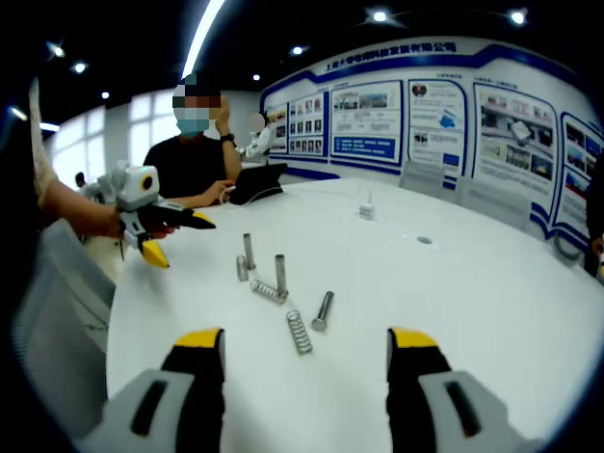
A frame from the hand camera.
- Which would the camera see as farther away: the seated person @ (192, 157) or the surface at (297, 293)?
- The seated person @ (192, 157), by depth.
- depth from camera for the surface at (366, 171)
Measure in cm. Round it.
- About 245 cm from the camera.
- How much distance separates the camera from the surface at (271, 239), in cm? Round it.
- Its depth is about 41 cm.
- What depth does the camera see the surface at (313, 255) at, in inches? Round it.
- It's about 14 in away.
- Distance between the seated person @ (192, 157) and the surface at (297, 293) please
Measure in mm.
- Straight line: 709 mm.
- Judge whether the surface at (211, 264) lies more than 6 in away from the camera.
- yes
